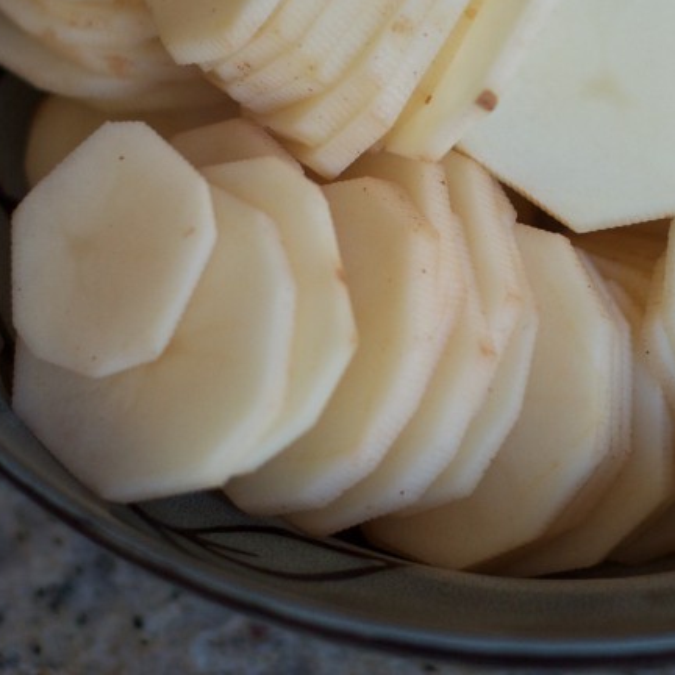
What depth does the camera see the thin potato slice at x=450, y=369 at in cm?
=> I'd estimate 45.5 centimetres.
Checking: how far is the potato slice at x=417, y=10 from my camera right now in cm?
=> 46.1 centimetres from the camera.
Compute the depth of the round potato slice at x=377, y=360 in camera coordinates. (in cm)
=> I'd say 45.2 centimetres.
